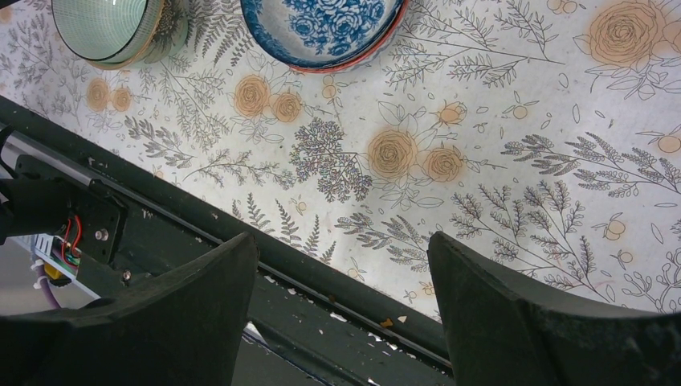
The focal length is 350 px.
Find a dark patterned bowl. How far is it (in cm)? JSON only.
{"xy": [313, 32], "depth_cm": 27.1}
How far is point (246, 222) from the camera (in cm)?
33.0
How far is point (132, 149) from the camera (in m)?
0.382
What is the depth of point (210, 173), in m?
0.344
